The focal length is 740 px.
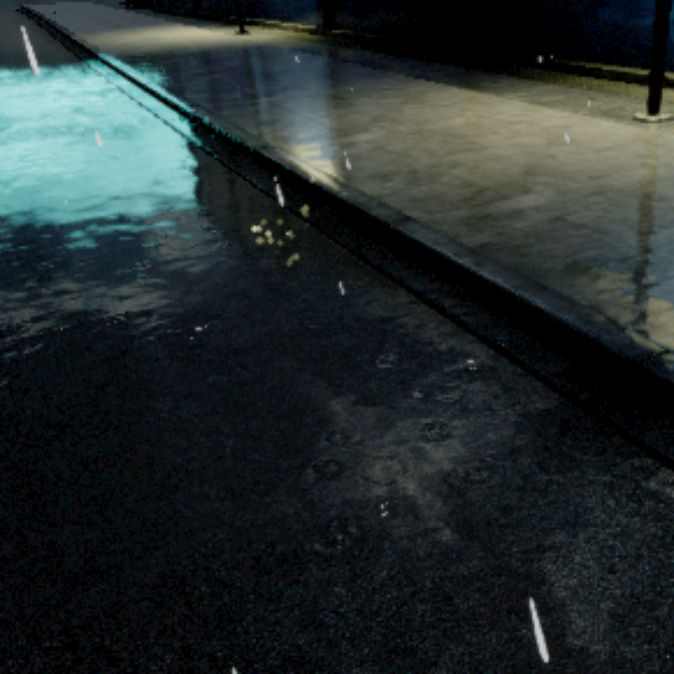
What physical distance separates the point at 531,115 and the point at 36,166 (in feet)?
27.6

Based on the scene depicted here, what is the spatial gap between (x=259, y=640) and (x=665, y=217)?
241 inches

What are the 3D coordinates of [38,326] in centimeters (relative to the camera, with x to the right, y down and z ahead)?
(-268, -8, 720)

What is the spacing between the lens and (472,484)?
439 centimetres

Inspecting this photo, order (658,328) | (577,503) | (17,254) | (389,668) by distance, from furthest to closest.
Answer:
(17,254)
(658,328)
(577,503)
(389,668)

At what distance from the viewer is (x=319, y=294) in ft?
23.8

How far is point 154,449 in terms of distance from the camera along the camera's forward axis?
514cm

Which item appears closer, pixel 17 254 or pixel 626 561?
pixel 626 561

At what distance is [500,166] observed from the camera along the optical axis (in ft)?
32.3

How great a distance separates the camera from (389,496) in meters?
4.39

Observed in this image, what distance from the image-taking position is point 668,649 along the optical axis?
125 inches

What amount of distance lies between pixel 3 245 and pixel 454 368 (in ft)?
20.7

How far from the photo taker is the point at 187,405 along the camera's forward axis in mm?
5618

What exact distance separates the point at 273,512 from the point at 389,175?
6.42 metres

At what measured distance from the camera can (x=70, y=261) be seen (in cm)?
875

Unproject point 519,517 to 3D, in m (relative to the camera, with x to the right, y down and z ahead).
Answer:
(1.04, 1.02, 4.08)

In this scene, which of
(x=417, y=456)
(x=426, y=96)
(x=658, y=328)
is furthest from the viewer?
(x=426, y=96)

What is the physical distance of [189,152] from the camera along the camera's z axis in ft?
43.7

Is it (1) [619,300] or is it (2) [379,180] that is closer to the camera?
(1) [619,300]

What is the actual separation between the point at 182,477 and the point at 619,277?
396cm

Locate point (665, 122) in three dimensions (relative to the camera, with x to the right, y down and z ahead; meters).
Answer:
(5.67, -3.68, 12.28)

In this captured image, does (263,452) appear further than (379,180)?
No

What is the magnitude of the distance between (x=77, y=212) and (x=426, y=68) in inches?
490
